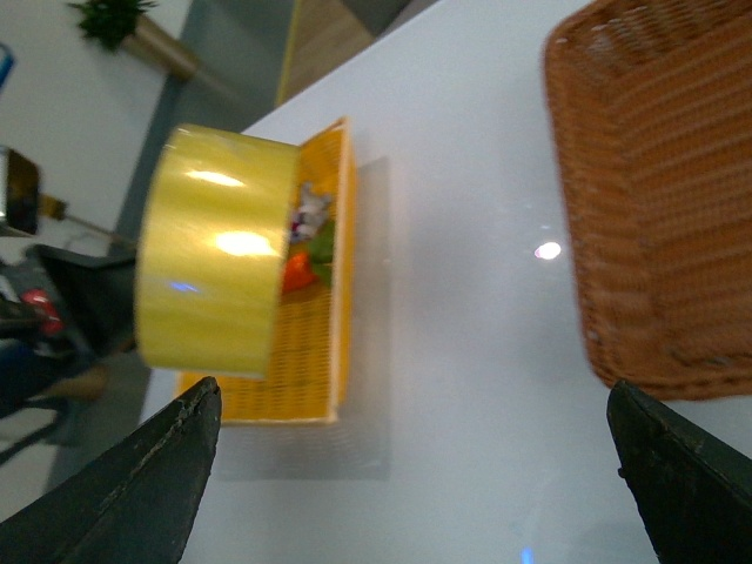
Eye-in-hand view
Am I, at my fingertips, closer than 20 cm to the basket @ x=657, y=200? Return JSON.
Answer: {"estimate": false}
How far do the fingertips need to slide left or right to match up with the tape @ x=213, y=270 (cm)? A rough figure will do. Return JSON. Count right as positive.
Answer: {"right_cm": -6}
After going 4 cm forward, am I still short of the tape @ x=213, y=270? Return JSON.
Answer: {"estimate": true}
